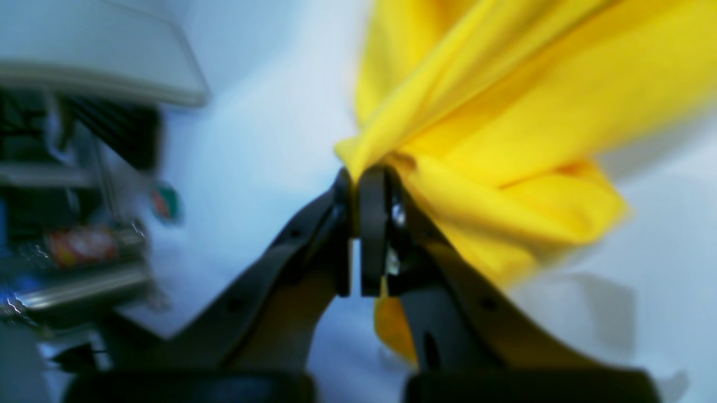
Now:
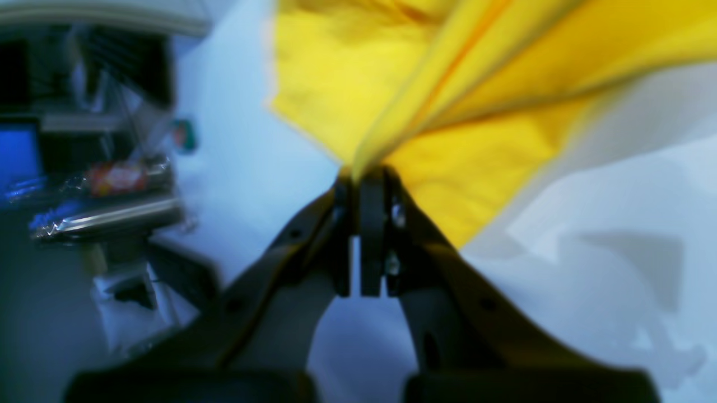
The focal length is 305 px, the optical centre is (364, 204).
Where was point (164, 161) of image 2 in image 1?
[140, 227]
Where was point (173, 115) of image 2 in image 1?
[156, 180]
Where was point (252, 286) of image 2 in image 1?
on the gripper
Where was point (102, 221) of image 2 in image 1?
[66, 297]
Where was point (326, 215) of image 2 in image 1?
on the gripper
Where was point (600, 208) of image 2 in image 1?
[636, 339]
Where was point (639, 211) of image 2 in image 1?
[678, 346]
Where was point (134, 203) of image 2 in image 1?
[100, 275]
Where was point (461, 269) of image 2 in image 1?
on the gripper
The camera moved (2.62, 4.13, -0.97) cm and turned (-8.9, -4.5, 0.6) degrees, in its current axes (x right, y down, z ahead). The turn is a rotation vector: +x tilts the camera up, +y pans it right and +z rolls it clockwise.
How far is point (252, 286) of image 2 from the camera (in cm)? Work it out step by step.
In image 1: it moves with the camera, so can't triangulate
Estimated depth: about 6.6 cm
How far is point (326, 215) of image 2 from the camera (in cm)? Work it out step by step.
In image 1: it moves with the camera, so can't triangulate
Estimated depth: about 9.5 cm
